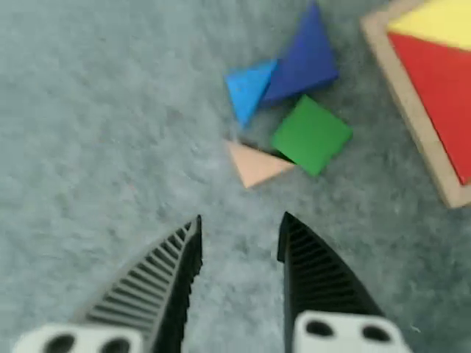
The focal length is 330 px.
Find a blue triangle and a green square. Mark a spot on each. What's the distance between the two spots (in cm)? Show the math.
Blue triangle: pixel (247, 84), depth ≈ 19.7 cm
Green square: pixel (311, 135), depth ≈ 19.0 cm
Offset across the image ≈ 4.8 cm
Depth offset = 19.7 - 19.0 = 0.7 cm
Straight-line distance = sqrt(offset across the image^2 + depth offset^2) = sqrt(4.8^2 + 0.7^2) = 4.9 cm
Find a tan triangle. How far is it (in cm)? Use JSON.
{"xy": [257, 165], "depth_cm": 20.1}
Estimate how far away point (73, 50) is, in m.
0.21
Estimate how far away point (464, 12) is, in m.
0.17
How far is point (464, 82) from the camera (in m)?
0.18
